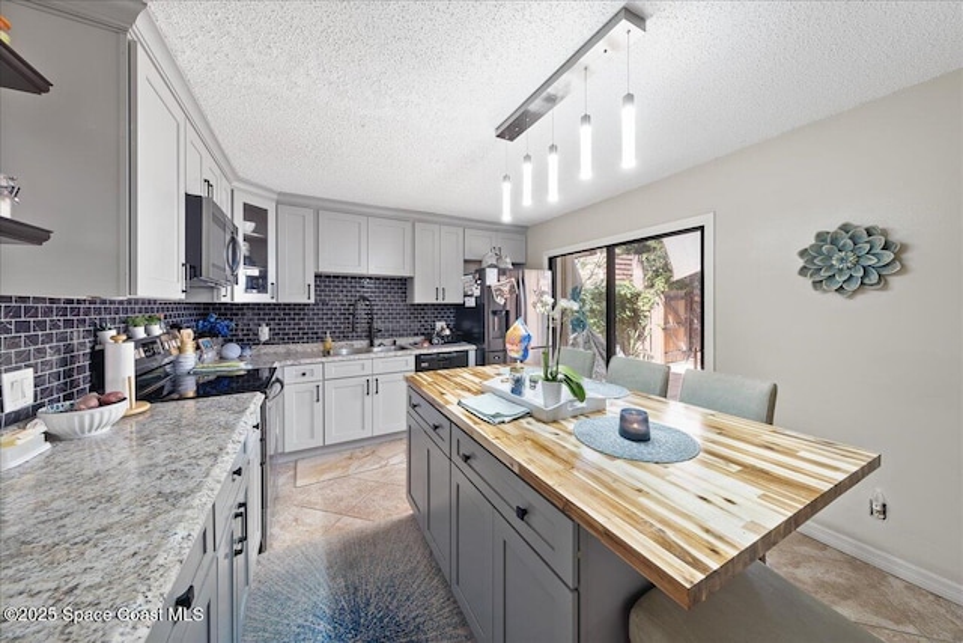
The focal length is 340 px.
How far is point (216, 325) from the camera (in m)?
2.928
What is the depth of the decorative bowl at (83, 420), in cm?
107.2
